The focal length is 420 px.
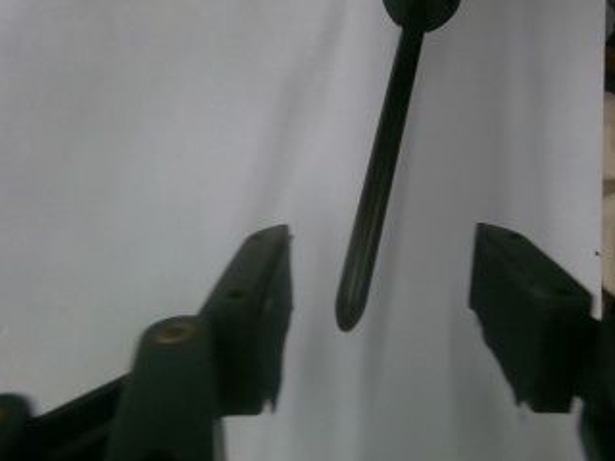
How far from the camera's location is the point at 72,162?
0.169m

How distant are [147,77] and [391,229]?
0.119 metres

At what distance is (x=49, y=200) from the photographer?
0.165m

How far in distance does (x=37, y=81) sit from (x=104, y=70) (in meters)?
0.026

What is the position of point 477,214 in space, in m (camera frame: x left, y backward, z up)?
(-0.072, -0.170, 0.007)

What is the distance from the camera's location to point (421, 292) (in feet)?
0.530

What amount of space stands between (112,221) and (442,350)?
0.443 ft

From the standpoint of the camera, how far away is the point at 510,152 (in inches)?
6.97

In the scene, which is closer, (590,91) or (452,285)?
(452,285)

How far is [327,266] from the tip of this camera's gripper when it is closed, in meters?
0.052

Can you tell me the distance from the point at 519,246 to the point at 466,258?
0.082 metres

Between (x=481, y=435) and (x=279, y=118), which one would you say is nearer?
(x=481, y=435)

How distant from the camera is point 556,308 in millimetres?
66

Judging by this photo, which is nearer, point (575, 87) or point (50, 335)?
point (50, 335)

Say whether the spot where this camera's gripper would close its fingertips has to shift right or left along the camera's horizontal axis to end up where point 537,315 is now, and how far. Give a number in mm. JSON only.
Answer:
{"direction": "right", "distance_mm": 20}

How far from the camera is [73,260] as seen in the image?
6.29 inches

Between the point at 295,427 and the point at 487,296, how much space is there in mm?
91

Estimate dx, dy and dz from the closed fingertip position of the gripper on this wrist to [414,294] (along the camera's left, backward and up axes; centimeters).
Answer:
(-2.3, -4.9, -1.8)

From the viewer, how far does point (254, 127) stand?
6.91 inches

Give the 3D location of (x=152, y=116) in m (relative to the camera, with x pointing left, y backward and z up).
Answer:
(0.062, -0.175, 0.046)

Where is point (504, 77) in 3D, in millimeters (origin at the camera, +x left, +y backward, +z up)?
(-92, -186, 71)

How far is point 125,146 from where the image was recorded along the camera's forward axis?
0.561 feet

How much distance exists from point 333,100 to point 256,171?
0.152ft

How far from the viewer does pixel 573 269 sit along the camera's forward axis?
16.5 cm

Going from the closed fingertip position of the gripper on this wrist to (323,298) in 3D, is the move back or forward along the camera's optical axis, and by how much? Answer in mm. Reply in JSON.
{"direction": "forward", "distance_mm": 47}
